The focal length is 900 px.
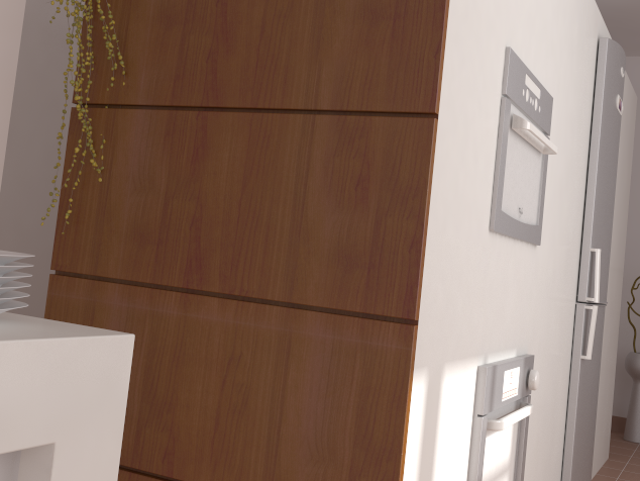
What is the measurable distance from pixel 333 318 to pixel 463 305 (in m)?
0.38

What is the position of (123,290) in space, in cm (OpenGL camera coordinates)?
(-44, -11, -200)

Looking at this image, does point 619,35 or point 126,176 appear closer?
point 126,176

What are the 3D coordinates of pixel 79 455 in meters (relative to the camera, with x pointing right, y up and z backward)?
(-0.24, -0.21, -0.88)

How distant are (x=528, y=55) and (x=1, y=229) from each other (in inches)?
118

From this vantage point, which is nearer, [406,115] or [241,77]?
[406,115]

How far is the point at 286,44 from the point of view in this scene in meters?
1.88

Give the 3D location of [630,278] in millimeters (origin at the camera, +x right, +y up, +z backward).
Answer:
(2045, -244, -6066)

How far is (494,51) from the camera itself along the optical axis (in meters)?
2.11

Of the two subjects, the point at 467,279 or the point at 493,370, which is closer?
the point at 467,279

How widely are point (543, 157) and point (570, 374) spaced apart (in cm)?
118

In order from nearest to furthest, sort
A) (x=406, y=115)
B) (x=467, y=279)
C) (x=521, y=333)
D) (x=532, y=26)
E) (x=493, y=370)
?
(x=406, y=115)
(x=467, y=279)
(x=493, y=370)
(x=532, y=26)
(x=521, y=333)

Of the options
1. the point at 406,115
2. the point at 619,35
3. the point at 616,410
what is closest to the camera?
the point at 406,115

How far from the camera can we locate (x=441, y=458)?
197 cm

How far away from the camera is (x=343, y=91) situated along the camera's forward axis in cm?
182

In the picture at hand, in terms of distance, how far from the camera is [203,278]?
1.92 metres

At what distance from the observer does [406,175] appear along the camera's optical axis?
1.75 metres

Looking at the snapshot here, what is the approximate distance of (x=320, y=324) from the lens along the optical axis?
180 centimetres

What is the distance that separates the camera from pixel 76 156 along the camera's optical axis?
6.61 feet

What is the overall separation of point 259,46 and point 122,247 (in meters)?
0.55

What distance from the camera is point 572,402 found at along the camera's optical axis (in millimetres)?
3540

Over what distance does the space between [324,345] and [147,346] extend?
422mm

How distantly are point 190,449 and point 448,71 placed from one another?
3.11 ft
